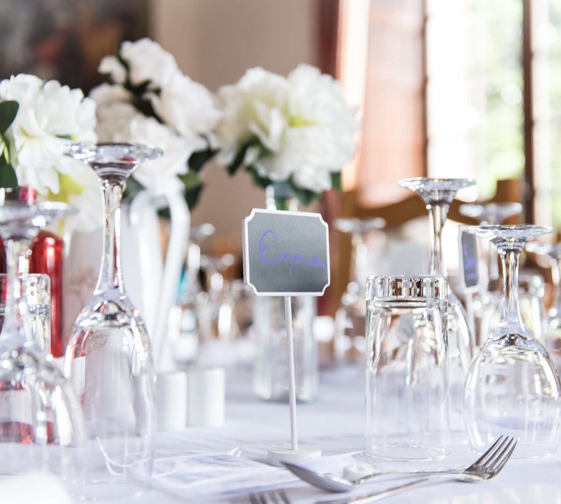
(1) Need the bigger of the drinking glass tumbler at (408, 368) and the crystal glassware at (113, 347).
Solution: The crystal glassware
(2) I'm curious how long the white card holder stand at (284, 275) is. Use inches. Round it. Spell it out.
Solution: Seven inches
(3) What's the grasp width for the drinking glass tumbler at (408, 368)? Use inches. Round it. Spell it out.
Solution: Two inches
